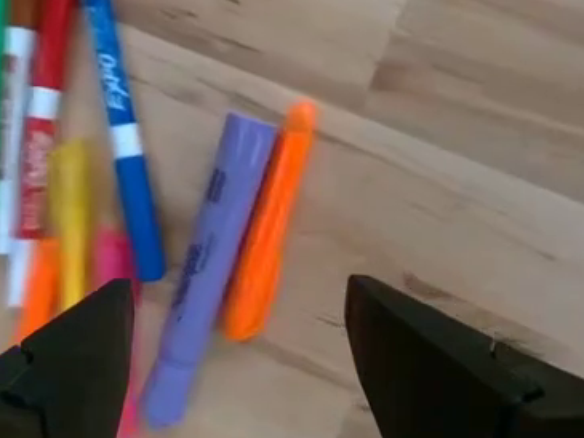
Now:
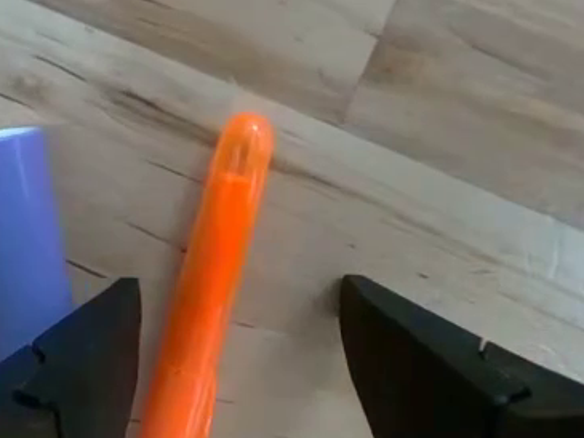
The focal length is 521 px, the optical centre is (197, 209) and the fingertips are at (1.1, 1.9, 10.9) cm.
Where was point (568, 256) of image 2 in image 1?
[517, 196]
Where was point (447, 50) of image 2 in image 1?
[419, 70]
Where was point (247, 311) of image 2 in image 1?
[306, 222]
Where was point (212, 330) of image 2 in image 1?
[276, 223]
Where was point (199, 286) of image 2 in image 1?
[269, 195]
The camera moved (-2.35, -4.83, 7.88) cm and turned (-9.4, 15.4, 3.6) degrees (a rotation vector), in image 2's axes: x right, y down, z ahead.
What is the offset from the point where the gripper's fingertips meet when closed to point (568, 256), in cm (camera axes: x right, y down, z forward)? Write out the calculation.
In image 1: (517, 196)
Lens distortion: small
Corrected for the turn = (517, 196) rotated by (9.4, -15.4, -3.6) degrees = (348, 101)
Disparity in x = 348 - 568 = -220 px
Pixels from centre = 348 - 197 = 151 px
Depth = (focal length · move right - pixels from centre · move ahead) / disparity = (521 · (-2.35) - 151 · 7.88) / (-220) = (-1224.35 - 1189.88) / (-220) = -2414.23 / (-220) = 11.0 cm
Right of the camera = (x - centre x) · depth / focal length = (568 - 197) · 11.0 / 521 = 7.8 cm
Down from the camera = (y - centre y) · depth / focal length = (256 - 209) · 11.0 / 521 = 1.0 cm
Offset = (right, down, depth) - fingertips = (7.8, 1.0, 11.0) - (1.1, 1.9, 10.9) = (6.7, -0.9, 0.1) cm
Between the fingers? no
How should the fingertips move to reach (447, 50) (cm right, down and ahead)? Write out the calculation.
In image 1: (419, 70)
Lens distortion: small
Corrected for the turn = (419, 70) rotated by (9.4, -15.4, -3.6) degrees = (264, -22)
Disparity in x = 264 - 447 = -183 px
Pixels from centre = 264 - 197 = 67 px
Depth = (focal length · move right - pixels from centre · move ahead) / disparity = (521 · (-2.35) - 67 · 7.88) / (-183) = (-1224.35 - 527.96) / (-183) = -1752.31 / (-183) = 9.6 cm
Right of the camera = (x - centre x) · depth / focal length = (447 - 197) · 9.6 / 521 = 4.6 cm
Down from the camera = (y - centre y) · depth / focal length = (50 - 209) · 9.6 / 521 = -2.9 cm
Offset = (right, down, depth) - fingertips = (4.6, -2.9, 9.6) - (1.1, 1.9, 10.9) = (3.5, -4.8, -1.3) cm
Between the fingers? no
